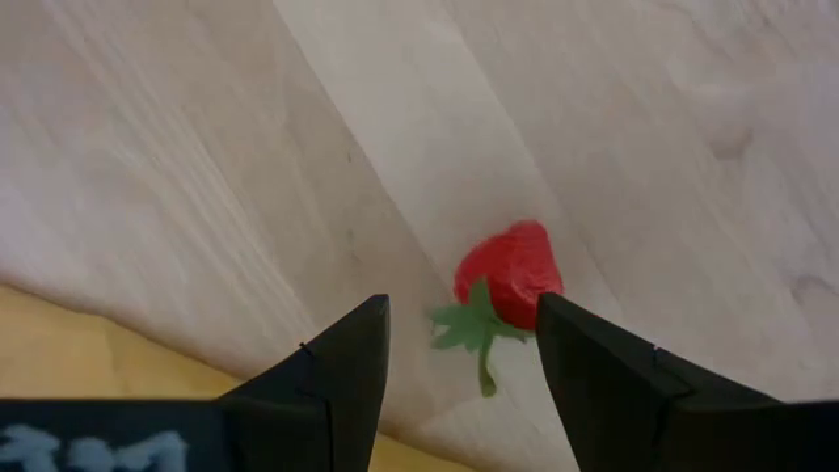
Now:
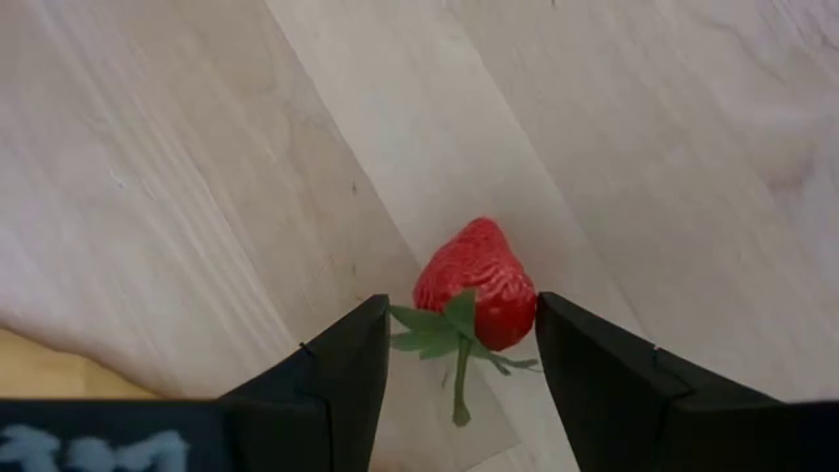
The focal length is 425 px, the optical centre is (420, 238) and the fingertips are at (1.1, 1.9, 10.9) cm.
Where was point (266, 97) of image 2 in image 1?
[266, 76]
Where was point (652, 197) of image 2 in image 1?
[617, 167]
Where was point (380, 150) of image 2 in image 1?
[373, 124]
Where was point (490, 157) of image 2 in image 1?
[474, 134]
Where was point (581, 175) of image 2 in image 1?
[555, 149]
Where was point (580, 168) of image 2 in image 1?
[554, 143]
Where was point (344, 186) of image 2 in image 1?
[339, 156]
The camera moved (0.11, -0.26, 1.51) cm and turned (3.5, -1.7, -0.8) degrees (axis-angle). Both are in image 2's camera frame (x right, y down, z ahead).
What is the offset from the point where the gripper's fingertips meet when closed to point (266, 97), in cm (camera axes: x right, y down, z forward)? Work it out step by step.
Match in image 1: (266, 76)
Lens distortion: small
Without the rotation = (266, 76) rotated by (-3.5, 1.7, 0.8) degrees = (285, 105)
Parallax in x = 285 − 266 = 19 px
Pixels from centre = 285 − 420 = -135 px
Depth = (focal length × move right − pixels from centre × move ahead) / parallax = (425 × 0.11 − (-135) × 1.51) / 19 = (46.75 − (-203.85)) / 19 = 250.6 / 19 = 13.2 cm
Right of the camera = (x − centre x) × depth / focal length = (266 − 420) × 13.2 / 425 = -4.8 cm
Down from the camera = (y − centre y) × depth / focal length = (97 − 238) × 13.2 / 425 = -4.4 cm
Offset = (right, down, depth) − fingertips = (-4.8, -4.4, 13.2) − (1.1, 1.9, 10.9) = (-5.9, -6.3, 2.3) cm
If I closed now, would that point be between the fingertips? no
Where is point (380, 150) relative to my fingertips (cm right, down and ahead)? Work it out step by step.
Match in image 1: (373, 124)
Lens distortion: small
Without the rotation = (373, 124) rotated by (-3.5, 1.7, 0.8) degrees = (388, 151)
Parallax in x = 388 − 380 = 8 px, too small to triangulate
Depth ≈ 13.0 cm
Right of the camera = (x − centre x) × depth / focal length = (380 − 420) × 13.0 / 425 = -1.2 cm
Down from the camera = (y − centre y) × depth / focal length = (150 − 238) × 13.0 / 425 = -2.7 cm
Offset = (right, down, depth) − fingertips = (-1.2, -2.7, 13.0) − (1.1, 1.9, 10.9) = (-2.3, -4.6, 2.1) cm
If I closed now, would that point be between the fingertips? no
